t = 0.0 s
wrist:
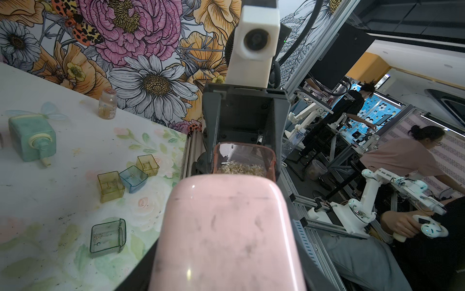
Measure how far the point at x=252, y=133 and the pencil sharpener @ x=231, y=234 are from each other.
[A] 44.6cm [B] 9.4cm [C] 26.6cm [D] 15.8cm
[D] 15.8cm

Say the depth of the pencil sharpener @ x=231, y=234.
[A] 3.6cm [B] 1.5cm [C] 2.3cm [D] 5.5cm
[D] 5.5cm

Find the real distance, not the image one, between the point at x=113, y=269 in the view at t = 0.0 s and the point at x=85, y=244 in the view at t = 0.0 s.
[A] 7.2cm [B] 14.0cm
[A] 7.2cm

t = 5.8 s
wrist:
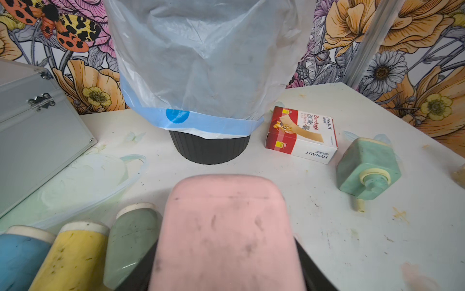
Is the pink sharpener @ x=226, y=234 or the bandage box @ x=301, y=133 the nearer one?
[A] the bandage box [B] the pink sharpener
[B] the pink sharpener

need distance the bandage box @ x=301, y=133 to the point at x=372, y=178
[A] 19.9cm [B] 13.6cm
[B] 13.6cm

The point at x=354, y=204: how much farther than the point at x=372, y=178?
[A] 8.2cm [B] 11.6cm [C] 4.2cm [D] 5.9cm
[C] 4.2cm

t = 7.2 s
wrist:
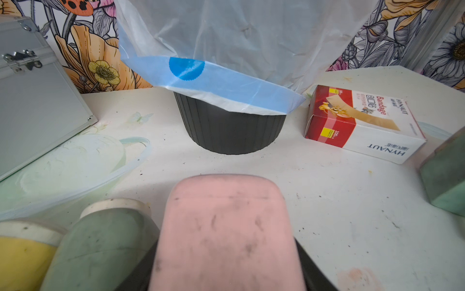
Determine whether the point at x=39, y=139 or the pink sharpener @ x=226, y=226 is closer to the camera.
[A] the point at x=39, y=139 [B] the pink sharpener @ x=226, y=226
[B] the pink sharpener @ x=226, y=226

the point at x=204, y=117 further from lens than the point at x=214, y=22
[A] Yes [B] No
[A] Yes

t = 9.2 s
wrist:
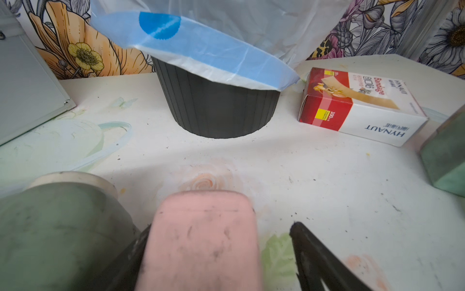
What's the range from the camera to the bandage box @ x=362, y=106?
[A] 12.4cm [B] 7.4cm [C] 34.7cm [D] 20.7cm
[D] 20.7cm

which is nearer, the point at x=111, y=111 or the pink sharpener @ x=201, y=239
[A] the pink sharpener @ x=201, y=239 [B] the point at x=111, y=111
[A] the pink sharpener @ x=201, y=239

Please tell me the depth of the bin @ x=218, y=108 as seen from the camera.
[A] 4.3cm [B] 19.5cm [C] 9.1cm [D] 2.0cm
[B] 19.5cm

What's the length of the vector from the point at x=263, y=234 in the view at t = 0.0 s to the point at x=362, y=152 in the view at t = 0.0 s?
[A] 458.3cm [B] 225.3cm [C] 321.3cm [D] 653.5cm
[C] 321.3cm

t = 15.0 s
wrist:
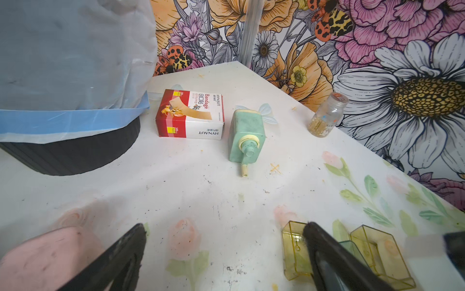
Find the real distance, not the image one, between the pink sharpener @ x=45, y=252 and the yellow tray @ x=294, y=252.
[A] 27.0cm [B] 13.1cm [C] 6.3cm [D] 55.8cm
[A] 27.0cm

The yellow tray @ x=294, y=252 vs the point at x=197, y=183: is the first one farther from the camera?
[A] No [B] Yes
[A] No

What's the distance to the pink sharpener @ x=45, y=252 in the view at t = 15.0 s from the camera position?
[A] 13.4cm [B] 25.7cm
[A] 13.4cm

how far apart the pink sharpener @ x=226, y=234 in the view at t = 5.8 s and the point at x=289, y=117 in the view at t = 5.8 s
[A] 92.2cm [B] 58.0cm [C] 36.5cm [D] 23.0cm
[C] 36.5cm

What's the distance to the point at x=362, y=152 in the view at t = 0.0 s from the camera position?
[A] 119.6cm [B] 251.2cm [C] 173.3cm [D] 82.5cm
[B] 251.2cm

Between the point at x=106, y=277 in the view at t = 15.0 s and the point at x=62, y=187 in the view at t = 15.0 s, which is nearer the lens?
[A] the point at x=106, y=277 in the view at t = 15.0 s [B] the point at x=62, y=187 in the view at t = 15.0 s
[A] the point at x=106, y=277 in the view at t = 15.0 s

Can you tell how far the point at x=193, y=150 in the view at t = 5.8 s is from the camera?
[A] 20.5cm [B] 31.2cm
[B] 31.2cm

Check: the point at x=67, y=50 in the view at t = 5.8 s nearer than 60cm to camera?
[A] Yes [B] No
[A] Yes

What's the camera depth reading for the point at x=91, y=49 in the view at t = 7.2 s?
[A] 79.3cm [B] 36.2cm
[B] 36.2cm

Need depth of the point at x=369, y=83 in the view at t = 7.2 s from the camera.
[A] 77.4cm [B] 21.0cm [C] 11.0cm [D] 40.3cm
[D] 40.3cm

